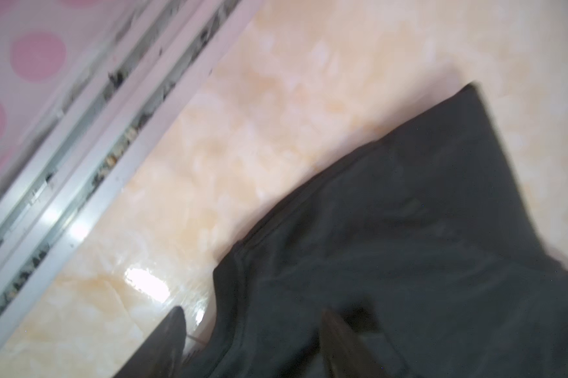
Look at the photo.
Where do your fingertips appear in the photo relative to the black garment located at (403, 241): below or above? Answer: below
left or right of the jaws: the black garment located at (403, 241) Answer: right
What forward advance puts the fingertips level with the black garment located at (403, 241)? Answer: approximately 68 mm
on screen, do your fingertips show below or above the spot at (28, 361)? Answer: above
